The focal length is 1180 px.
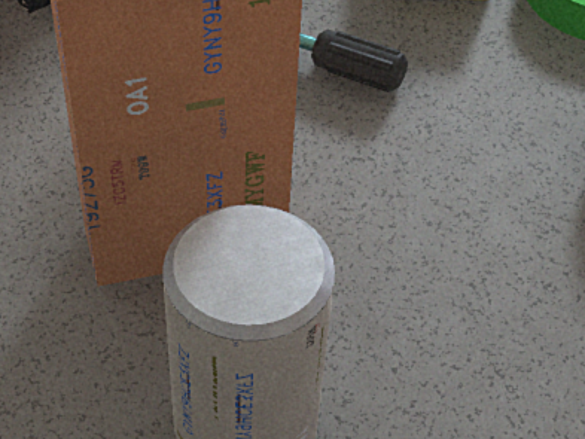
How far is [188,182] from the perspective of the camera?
55.1cm

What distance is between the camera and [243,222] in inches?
18.21

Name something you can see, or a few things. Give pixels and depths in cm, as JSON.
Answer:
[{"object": "box", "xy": [176, 76], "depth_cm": 49.9}, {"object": "screwdriver", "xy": [356, 58], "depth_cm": 67.8}, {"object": "can", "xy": [247, 341], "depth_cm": 43.2}]

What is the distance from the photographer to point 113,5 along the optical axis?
0.46 meters

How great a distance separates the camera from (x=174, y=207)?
56.1 centimetres

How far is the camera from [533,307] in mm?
594

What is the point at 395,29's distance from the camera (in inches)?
28.61

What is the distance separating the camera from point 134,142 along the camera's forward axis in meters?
0.52

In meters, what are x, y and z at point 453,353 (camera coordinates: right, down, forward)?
(0.077, 0.065, 0.574)

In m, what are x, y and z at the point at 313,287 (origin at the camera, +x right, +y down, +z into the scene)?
(0.008, 0.026, 0.443)

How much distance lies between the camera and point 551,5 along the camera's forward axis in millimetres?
725
